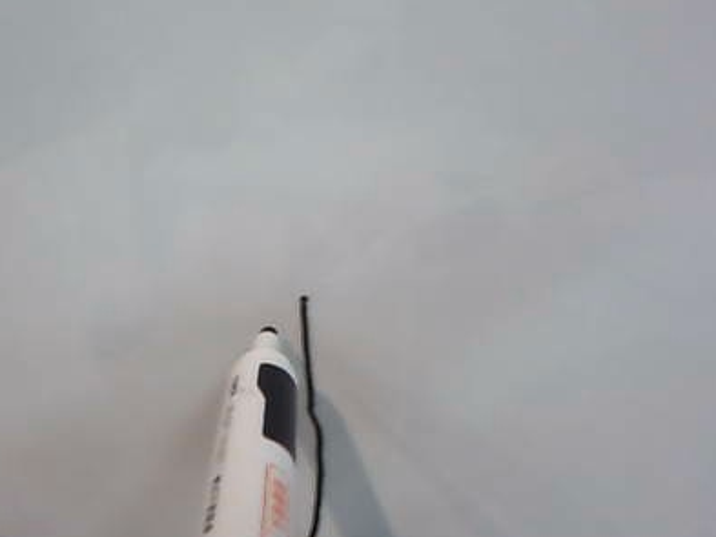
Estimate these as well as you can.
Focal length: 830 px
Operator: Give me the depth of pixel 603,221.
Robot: 0.15 meters
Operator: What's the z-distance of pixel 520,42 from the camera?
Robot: 0.15 meters
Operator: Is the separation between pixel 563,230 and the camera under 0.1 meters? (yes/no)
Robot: no
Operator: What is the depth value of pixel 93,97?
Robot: 0.20 meters
